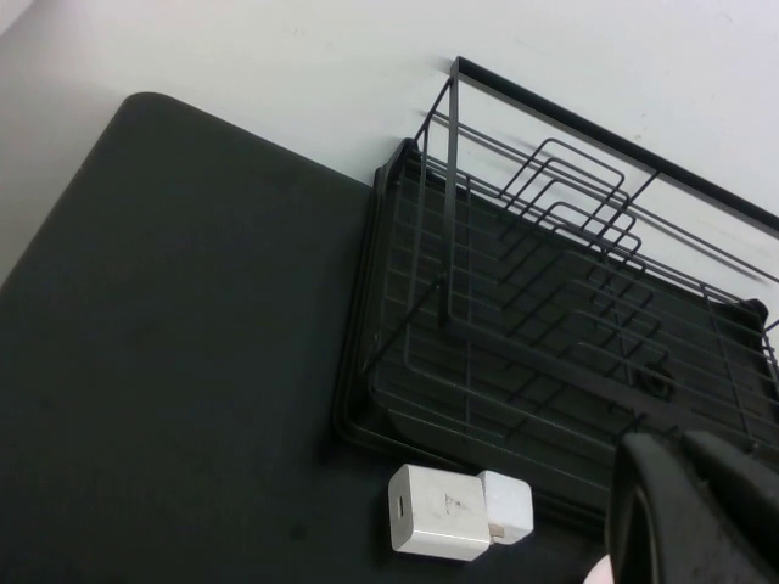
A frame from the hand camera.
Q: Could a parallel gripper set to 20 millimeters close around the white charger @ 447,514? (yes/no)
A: No
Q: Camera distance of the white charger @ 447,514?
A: 460 millimeters
